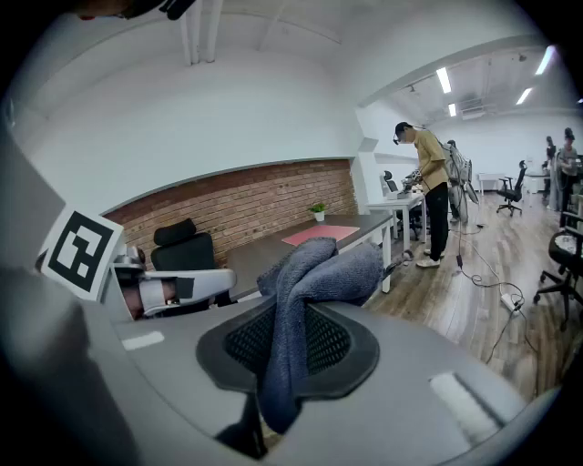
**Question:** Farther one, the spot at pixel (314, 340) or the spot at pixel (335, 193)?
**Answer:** the spot at pixel (335, 193)

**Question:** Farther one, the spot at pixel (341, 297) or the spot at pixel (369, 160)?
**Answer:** the spot at pixel (369, 160)

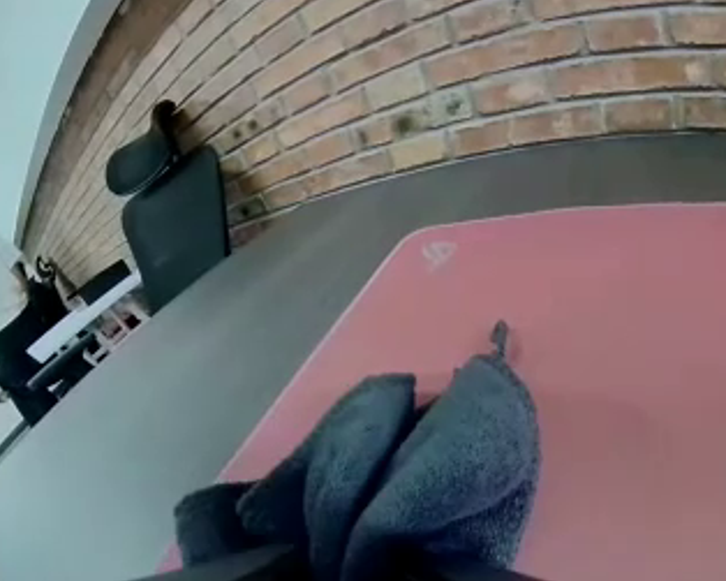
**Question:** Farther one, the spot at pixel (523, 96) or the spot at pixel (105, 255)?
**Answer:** the spot at pixel (105, 255)

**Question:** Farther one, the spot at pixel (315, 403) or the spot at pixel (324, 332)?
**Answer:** the spot at pixel (324, 332)

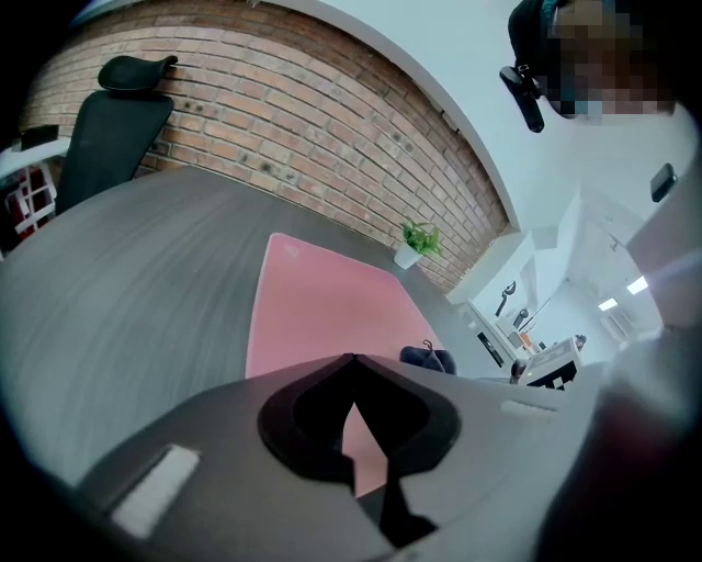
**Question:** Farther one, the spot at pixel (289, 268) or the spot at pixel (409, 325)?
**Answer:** the spot at pixel (409, 325)

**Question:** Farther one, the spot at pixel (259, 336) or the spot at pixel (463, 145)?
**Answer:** the spot at pixel (463, 145)

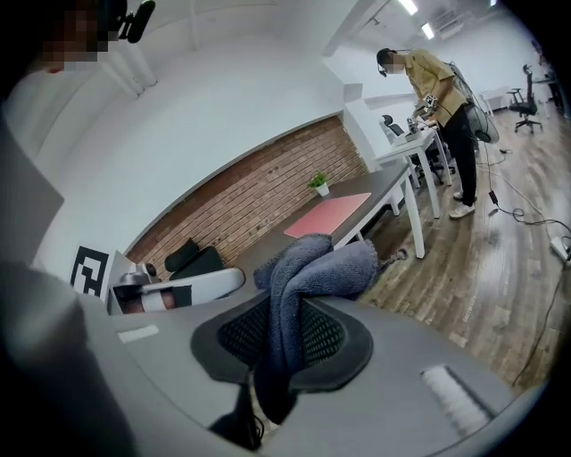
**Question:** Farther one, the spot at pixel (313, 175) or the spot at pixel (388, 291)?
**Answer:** the spot at pixel (313, 175)

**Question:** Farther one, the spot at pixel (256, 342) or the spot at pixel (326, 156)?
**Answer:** the spot at pixel (326, 156)

